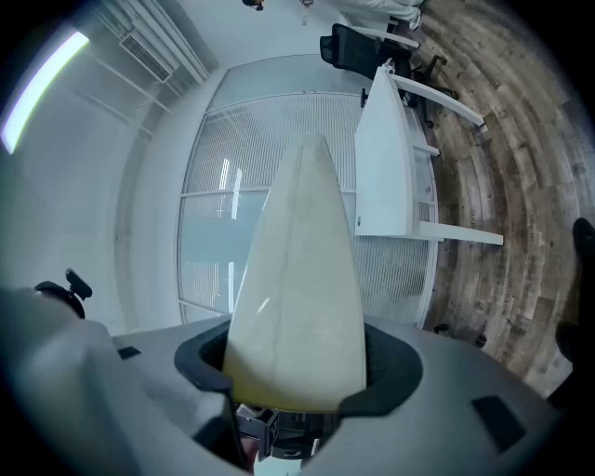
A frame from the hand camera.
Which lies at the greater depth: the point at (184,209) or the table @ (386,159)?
The point at (184,209).

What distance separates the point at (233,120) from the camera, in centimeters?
106.5 centimeters.

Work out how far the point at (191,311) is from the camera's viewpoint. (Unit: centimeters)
108.9 centimeters.

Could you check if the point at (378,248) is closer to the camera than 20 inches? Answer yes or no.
No.

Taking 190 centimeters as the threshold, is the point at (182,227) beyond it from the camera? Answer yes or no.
No.

